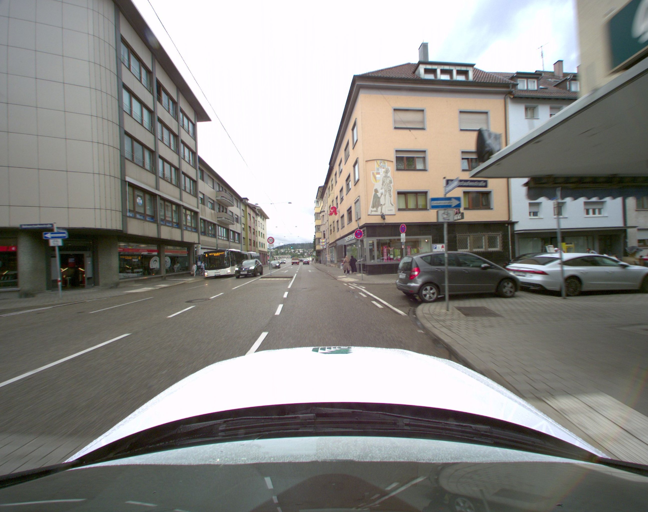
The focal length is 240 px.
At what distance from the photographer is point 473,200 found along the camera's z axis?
23761 mm

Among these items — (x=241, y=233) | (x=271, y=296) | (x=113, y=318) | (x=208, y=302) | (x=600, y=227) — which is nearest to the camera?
(x=113, y=318)

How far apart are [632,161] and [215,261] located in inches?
1060

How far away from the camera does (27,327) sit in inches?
240

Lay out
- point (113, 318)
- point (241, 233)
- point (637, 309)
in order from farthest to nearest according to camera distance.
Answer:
point (241, 233) → point (113, 318) → point (637, 309)

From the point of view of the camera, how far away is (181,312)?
694 cm

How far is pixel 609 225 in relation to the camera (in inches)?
800

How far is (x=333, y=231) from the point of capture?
37599mm

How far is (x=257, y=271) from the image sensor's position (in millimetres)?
21972

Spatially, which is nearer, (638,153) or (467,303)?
(638,153)

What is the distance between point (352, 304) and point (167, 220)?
64.8ft

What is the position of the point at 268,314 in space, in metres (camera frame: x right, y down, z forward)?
(-1.66, 1.63, 6.68)

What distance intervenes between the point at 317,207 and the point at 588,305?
57615 millimetres

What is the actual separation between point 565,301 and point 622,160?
4.84m

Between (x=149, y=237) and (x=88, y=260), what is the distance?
12.3 feet

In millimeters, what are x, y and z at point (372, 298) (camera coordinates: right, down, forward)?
(1554, 1531, 8651)

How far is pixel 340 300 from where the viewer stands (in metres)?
8.27

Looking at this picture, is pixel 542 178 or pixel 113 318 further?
pixel 113 318

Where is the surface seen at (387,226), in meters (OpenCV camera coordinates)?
(4.44, -2.12, 18.25)

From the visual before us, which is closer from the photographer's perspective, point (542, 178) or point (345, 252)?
point (542, 178)

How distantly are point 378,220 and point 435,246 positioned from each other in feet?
16.3

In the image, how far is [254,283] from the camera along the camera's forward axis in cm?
1491

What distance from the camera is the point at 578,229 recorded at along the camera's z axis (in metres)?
19.5
